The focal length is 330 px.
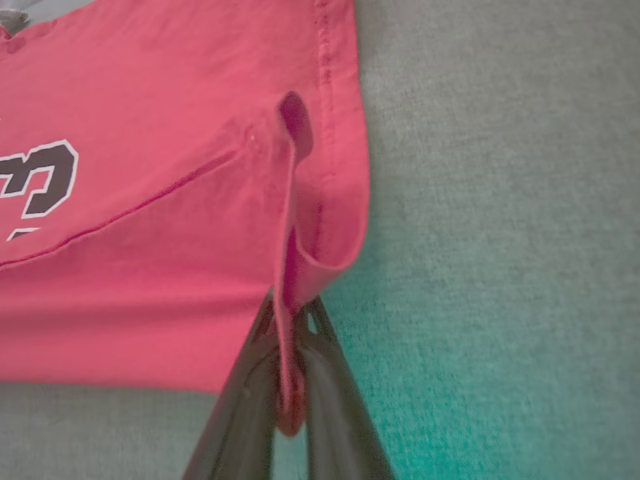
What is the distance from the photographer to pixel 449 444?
9.7 centimetres

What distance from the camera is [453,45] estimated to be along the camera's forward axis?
152 mm

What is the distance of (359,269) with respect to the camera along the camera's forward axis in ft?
0.392

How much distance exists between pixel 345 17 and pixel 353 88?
4.5 cm

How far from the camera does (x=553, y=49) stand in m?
0.145

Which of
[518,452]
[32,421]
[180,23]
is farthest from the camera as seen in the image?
[180,23]

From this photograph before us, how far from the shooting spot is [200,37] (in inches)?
7.16

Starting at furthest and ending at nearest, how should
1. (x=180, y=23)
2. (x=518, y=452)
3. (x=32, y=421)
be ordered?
(x=180, y=23) → (x=32, y=421) → (x=518, y=452)

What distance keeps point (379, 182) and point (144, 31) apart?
7.10 inches

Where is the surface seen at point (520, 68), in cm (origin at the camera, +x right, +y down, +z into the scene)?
(8.0, -6.9, 14.2)

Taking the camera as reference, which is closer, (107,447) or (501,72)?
(107,447)

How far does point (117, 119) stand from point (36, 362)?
4.88 inches

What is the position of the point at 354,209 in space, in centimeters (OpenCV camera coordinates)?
(1.2, -1.1, 12.3)

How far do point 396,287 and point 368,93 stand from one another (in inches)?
3.35

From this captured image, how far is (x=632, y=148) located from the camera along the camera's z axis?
0.123 metres

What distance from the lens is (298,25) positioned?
0.554ft

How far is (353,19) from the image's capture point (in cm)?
16.4

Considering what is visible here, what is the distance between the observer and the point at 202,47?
0.584ft

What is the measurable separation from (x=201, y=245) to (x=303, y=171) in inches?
1.89

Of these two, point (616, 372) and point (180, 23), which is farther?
point (180, 23)

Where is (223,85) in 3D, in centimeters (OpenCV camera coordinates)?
(-4.8, -7.6, 16.2)

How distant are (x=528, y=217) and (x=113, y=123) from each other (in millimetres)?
192

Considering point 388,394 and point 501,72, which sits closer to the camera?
point 388,394
